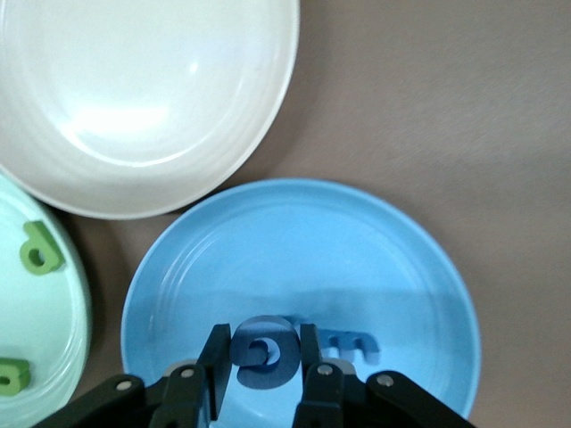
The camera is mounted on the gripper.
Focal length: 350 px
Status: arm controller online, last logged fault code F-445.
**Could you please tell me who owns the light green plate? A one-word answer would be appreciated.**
Unknown

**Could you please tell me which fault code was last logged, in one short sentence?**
The last logged fault code was F-445.

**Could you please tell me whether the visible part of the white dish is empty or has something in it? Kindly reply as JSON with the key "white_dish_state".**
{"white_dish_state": "empty"}

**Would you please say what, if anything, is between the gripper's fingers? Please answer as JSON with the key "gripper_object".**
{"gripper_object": "a blue letter-shaped piece"}

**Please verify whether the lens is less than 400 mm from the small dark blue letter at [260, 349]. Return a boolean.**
True

